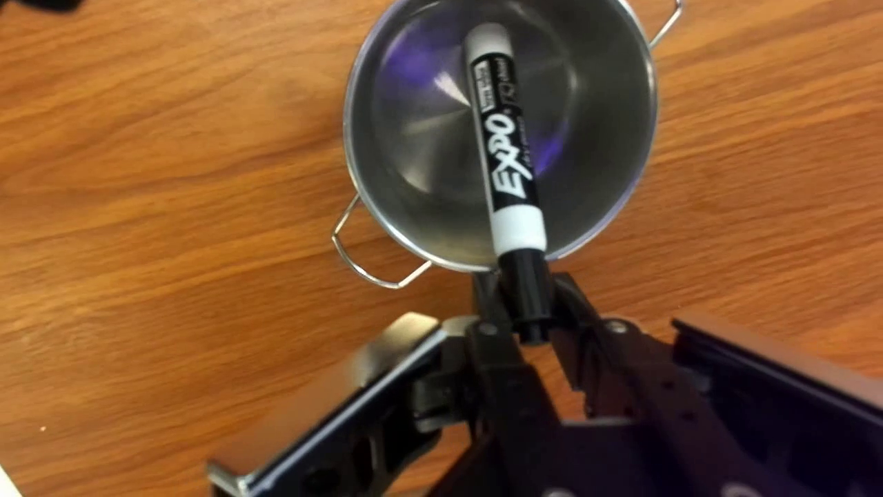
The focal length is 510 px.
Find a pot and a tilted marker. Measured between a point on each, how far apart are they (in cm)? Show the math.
Pot: at (614, 131), depth ≈ 17.6 cm
Tilted marker: at (508, 155), depth ≈ 16.4 cm
Offset in the image plane ≈ 4.0 cm
Depth offset = 17.6 − 16.4 = 1.2 cm
Straight-line distance = √(offset in the image plane² + depth offset²) = √(4.0² + 1.2²) = 4.2 cm
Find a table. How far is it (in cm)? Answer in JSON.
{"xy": [173, 290], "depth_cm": 23.1}
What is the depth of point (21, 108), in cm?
20.1
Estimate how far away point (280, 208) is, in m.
0.221
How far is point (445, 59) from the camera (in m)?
0.199
